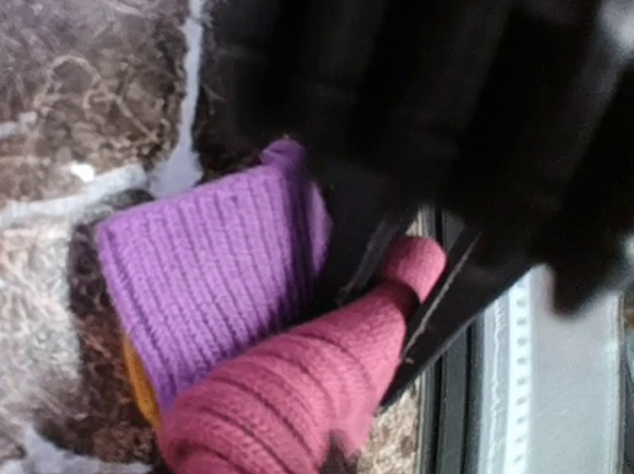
Question: How far does the TCP still need to travel forward to reach the level of the magenta-purple sock at (212, 265) in meters? Return JSON.
Answer: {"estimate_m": 0.020}

Question: What's the left-right separation from the fingertips to the magenta-purple sock at (212, 265) in meters? Return JSON. Count right as positive.
Answer: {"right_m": -0.011}

Question: Operator here: in the gripper camera, should I jog up or down to aim at the magenta-purple sock at (212, 265)? Return JSON.
Answer: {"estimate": "up"}

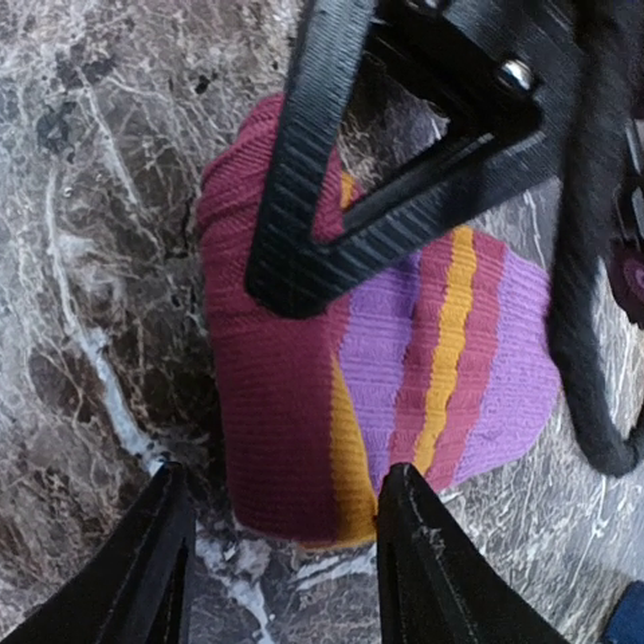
Question: How far does the TCP still need to travel forward to reach the level of the ribbed cloth sock at (425, 369) in meters? Return JSON.
Answer: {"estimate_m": 0.046}

Question: What's the left-right separation from the fingertips to the ribbed cloth sock at (425, 369) in meters? Return JSON. Count right as positive.
Answer: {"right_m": 0.039}

